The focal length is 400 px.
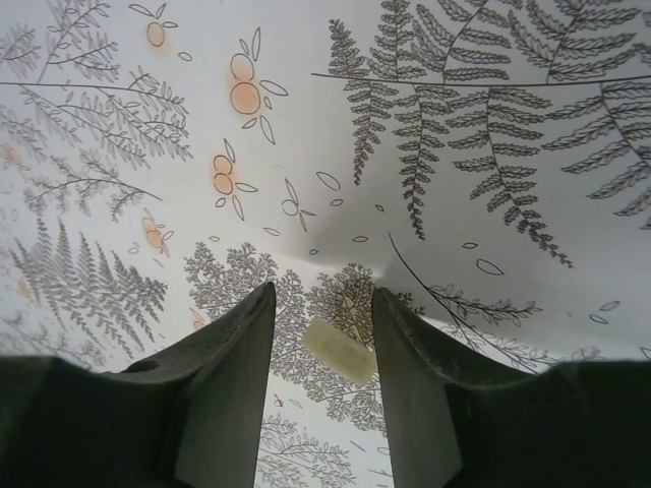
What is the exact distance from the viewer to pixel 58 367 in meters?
0.035

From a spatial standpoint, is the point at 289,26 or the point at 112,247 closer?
the point at 289,26

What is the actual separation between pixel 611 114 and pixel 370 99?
62 mm

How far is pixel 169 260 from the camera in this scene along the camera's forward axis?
20.1cm

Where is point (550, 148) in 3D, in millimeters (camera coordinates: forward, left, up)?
(104, -59, 25)

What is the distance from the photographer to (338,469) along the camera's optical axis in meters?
0.212

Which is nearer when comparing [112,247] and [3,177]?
[112,247]

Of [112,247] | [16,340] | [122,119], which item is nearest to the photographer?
[122,119]

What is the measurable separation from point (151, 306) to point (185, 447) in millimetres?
184

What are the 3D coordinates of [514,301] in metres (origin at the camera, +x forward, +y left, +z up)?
(0.127, -0.060, -0.019)

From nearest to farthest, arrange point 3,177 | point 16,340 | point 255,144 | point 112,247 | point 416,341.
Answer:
point 416,341
point 255,144
point 112,247
point 3,177
point 16,340

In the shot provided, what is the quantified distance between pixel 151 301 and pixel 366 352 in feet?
0.435

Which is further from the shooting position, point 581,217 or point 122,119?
point 122,119

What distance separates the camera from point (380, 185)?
13.1cm

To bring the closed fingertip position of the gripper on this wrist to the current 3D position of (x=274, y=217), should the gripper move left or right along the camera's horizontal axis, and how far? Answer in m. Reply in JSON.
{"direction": "left", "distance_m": 0.019}

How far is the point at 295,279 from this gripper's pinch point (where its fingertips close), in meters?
0.021

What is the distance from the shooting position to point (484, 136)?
110mm

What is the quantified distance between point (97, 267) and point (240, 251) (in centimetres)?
11.8

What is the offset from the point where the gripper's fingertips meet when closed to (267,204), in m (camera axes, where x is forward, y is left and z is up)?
(0.007, 0.022, 0.034)

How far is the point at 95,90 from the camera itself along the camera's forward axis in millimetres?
172

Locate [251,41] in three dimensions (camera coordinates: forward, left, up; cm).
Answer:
(12.9, 2.5, 6.5)

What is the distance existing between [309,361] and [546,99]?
0.140m

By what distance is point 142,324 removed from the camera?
0.791 ft

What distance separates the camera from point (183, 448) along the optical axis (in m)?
0.061

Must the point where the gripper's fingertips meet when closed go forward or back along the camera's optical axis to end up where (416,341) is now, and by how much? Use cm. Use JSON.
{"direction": "back", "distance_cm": 5.8}

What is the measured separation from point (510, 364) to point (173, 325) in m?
0.174

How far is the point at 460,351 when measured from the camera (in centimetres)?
8.6
